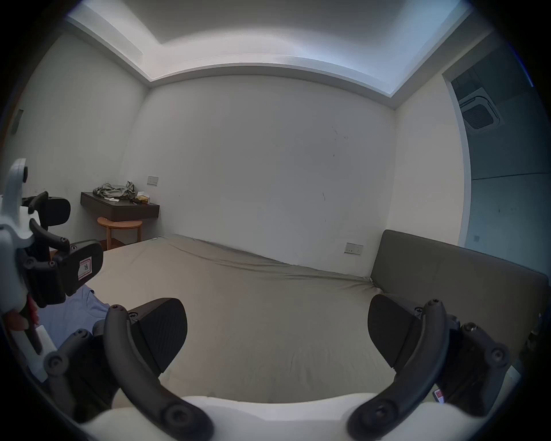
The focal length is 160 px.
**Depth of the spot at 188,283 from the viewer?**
73.8cm.

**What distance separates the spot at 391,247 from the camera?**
113.6cm.

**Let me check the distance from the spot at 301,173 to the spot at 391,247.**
100.6cm.

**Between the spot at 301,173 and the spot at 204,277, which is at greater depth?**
The spot at 301,173.

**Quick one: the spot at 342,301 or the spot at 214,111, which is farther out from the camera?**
The spot at 214,111.

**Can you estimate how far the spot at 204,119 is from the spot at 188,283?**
155.7cm.

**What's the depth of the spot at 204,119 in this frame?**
139.1cm.

